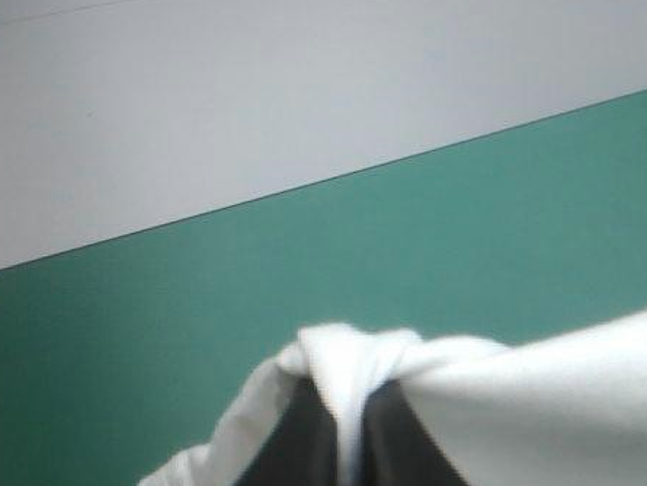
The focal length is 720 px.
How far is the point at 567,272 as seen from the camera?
0.642 m

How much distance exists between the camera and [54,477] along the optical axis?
52.2cm

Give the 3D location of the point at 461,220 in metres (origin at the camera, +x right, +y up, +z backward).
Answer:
(0.131, 0.021, -0.679)

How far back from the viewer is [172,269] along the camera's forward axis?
0.637 m

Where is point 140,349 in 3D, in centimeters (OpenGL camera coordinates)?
(-14.7, -8.6, -58.7)

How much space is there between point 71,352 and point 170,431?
0.360ft

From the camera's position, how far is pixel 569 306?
0.620 metres

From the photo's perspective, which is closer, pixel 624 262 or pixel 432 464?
pixel 432 464

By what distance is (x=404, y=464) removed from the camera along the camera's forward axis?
87 mm

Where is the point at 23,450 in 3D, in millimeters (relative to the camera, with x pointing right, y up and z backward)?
(-216, -150, -535)

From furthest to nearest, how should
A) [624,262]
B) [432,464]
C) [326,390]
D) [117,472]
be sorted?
[624,262]
[117,472]
[326,390]
[432,464]

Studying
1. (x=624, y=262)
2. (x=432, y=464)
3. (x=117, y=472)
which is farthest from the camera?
(x=624, y=262)

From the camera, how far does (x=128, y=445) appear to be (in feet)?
1.761

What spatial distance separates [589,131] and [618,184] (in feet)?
0.252

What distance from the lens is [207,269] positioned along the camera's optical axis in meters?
0.638

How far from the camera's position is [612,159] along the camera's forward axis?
734 mm

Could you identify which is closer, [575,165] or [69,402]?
[69,402]

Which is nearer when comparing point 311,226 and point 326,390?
point 326,390

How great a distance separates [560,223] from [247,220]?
0.971 feet

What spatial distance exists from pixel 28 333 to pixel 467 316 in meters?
0.362

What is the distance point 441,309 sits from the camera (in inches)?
24.24

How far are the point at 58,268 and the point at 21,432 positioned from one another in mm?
151

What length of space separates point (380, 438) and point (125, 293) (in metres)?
0.557
